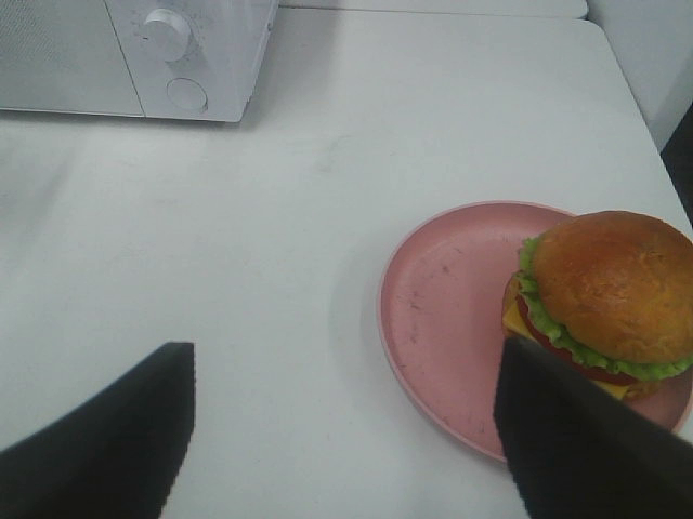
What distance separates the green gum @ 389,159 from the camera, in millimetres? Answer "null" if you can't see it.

null

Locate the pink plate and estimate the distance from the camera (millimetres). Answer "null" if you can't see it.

444,314, 397 mm

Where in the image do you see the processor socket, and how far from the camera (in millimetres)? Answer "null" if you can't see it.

null

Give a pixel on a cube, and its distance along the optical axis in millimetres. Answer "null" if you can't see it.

null

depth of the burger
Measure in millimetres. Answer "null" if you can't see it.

304 mm

